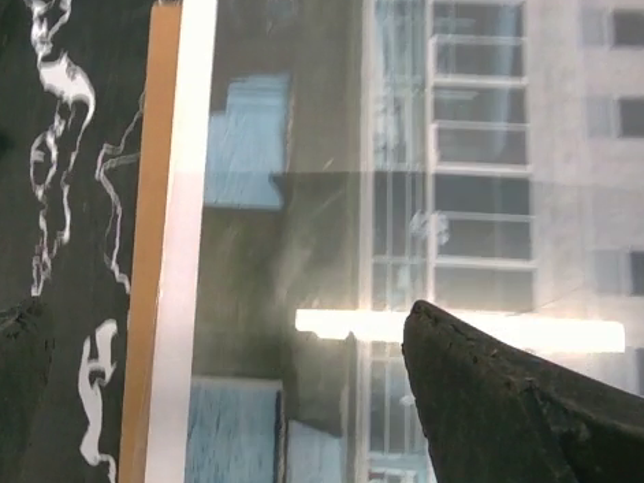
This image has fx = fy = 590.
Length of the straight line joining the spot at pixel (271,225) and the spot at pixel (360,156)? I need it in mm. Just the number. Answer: 44
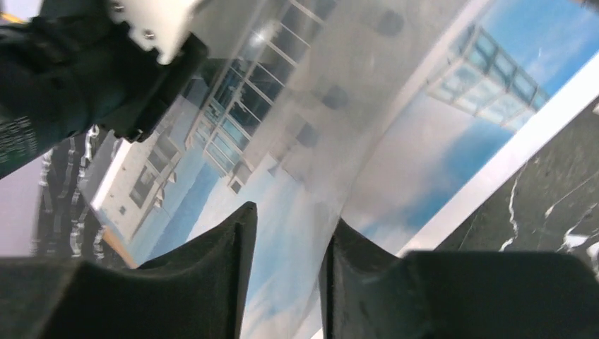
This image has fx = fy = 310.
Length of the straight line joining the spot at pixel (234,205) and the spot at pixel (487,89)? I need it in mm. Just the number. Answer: 211
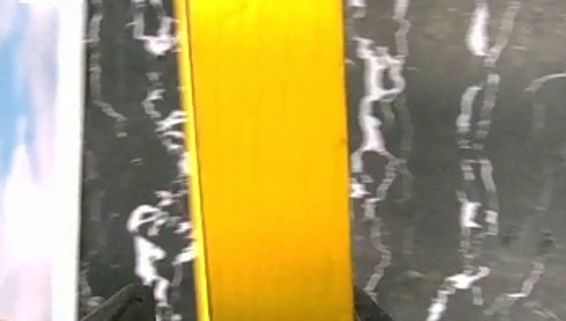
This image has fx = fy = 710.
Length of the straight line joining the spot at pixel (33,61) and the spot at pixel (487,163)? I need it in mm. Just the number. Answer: 278
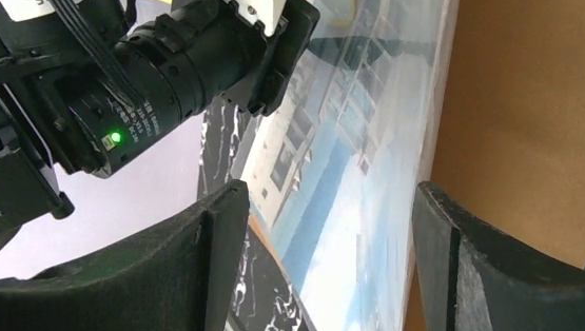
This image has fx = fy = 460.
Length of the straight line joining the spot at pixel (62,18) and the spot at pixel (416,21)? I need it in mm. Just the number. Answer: 192
